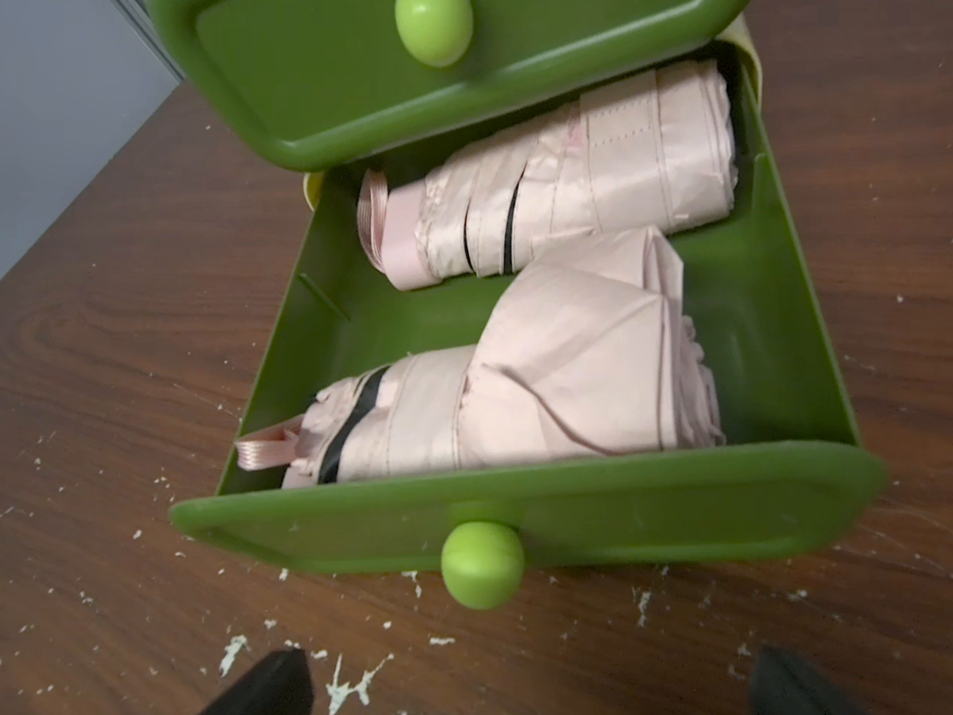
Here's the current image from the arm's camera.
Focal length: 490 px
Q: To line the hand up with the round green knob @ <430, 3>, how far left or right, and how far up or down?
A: left: 2.2 centimetres and up: 12.1 centimetres
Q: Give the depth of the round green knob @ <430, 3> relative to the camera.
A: 14.7 centimetres
